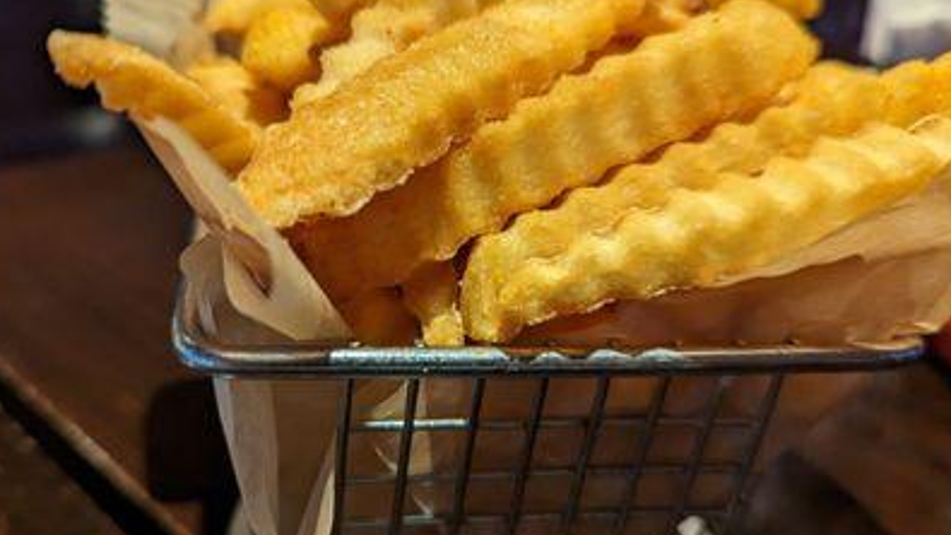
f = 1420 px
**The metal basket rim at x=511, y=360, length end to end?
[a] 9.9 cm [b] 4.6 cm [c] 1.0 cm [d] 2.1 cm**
[a]

